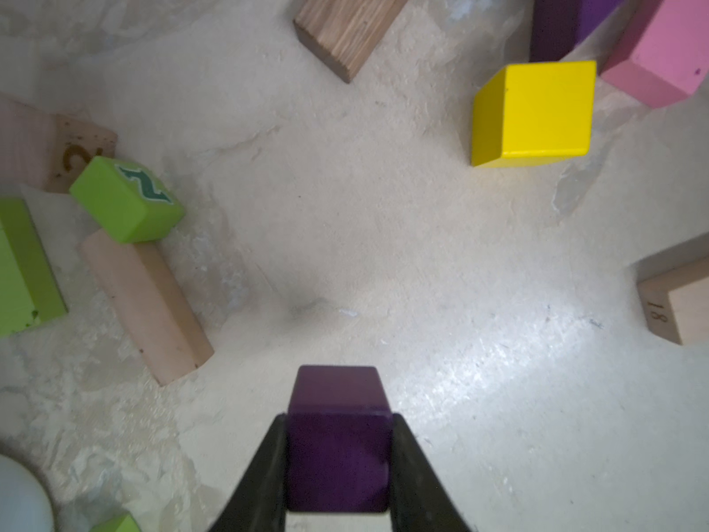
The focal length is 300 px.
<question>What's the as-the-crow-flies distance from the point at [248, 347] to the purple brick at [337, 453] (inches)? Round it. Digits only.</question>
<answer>3</answer>
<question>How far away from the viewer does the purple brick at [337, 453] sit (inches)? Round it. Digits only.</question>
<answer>3</answer>
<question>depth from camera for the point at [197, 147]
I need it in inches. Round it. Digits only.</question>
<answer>5</answer>
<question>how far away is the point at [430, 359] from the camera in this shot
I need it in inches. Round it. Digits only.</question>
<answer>6</answer>
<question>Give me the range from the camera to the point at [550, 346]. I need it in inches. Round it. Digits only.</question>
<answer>6</answer>
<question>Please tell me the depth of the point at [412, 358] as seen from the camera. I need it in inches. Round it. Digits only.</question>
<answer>6</answer>
